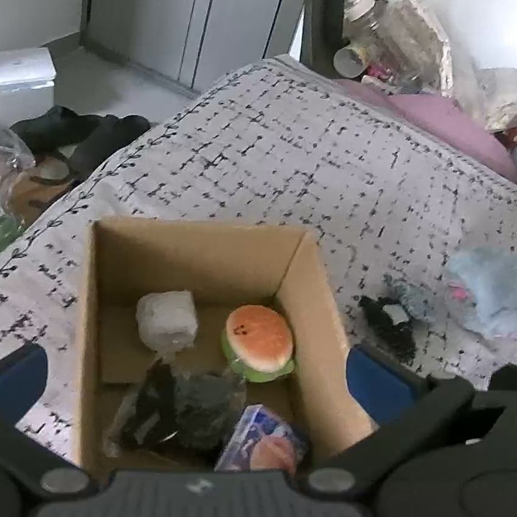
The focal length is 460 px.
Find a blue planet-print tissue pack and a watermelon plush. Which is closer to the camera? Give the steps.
Blue planet-print tissue pack: pixel (263, 446), depth ≈ 25.8 cm
Watermelon plush: pixel (260, 336), depth ≈ 31.6 cm
Compare the depths: 25.8 < 31.6
Closer to the camera: blue planet-print tissue pack
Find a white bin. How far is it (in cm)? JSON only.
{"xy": [21, 85], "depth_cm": 112.5}
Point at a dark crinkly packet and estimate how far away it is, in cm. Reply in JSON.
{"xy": [186, 409], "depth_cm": 27.8}
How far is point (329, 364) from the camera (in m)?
0.27
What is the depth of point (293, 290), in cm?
33.4
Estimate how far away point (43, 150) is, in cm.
111.5
